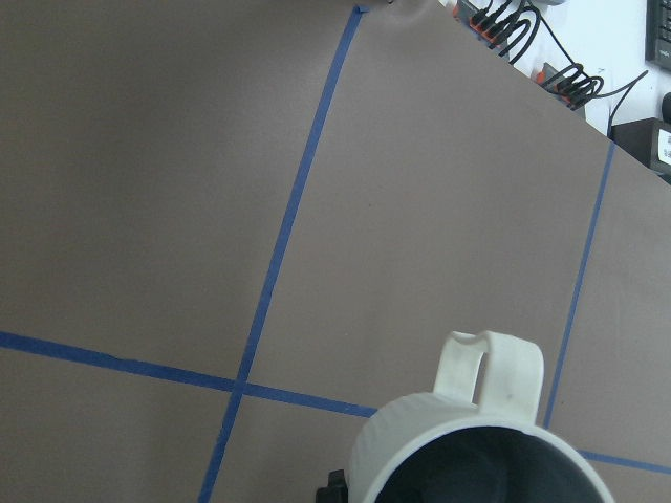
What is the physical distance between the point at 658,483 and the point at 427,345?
51.3 cm

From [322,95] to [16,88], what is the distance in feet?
0.748

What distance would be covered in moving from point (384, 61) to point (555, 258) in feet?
1.033

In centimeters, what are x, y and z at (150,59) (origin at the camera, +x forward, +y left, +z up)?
(35.8, 13.6, 14.4)

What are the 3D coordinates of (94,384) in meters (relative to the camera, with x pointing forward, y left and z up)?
(0.345, 0.171, -0.092)

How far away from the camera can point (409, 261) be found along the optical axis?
1.574ft

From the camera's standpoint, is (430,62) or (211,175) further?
(430,62)

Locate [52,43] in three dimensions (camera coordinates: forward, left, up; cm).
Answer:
(32.8, 19.1, 14.3)

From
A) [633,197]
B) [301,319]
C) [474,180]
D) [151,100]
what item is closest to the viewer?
[151,100]

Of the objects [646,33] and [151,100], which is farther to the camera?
[646,33]

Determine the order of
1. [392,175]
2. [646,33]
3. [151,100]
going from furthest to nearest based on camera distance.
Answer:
[646,33] > [392,175] > [151,100]

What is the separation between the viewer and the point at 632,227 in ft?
2.186

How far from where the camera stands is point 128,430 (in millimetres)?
357

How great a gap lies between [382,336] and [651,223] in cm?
47.7

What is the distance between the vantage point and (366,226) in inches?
17.87

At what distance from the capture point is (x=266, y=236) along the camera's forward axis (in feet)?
1.331

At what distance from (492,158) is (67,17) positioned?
0.409 m

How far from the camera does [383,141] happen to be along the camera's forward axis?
0.460m

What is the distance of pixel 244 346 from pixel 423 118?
10.90 inches

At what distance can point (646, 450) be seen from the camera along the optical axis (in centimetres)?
69.9

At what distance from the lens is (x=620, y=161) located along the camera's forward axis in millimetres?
647

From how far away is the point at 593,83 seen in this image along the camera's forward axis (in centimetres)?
66.7
